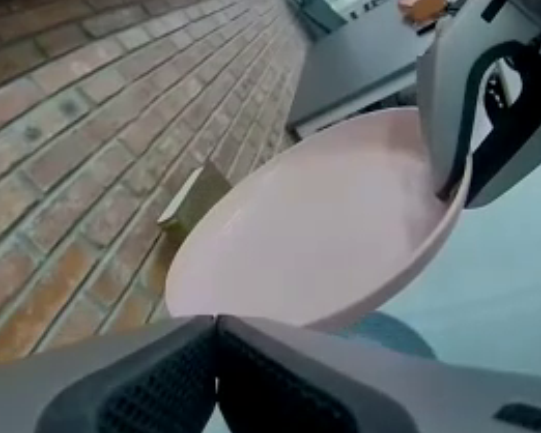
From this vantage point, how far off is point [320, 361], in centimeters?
8.1 cm

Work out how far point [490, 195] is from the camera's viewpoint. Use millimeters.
169 mm

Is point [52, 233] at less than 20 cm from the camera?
no

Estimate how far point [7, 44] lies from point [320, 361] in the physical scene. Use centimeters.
57.2 cm

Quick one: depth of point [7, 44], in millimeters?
333 mm

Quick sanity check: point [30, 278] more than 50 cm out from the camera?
no

